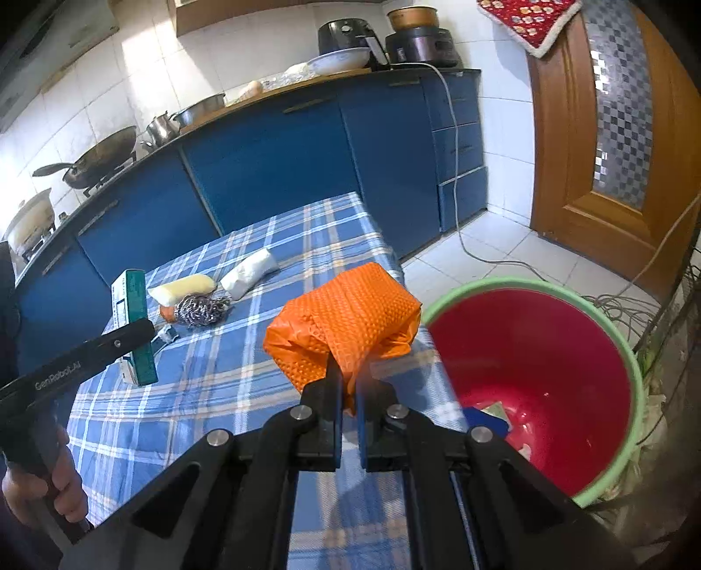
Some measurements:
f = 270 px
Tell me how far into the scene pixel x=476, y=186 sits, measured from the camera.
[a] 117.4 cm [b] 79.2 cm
a
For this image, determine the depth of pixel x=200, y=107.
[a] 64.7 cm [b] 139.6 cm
a
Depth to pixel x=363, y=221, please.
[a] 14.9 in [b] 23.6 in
a
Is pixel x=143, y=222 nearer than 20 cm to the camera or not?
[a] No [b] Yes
a
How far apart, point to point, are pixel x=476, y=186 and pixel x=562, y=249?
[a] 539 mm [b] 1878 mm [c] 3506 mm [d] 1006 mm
a
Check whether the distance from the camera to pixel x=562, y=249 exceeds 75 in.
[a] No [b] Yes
a
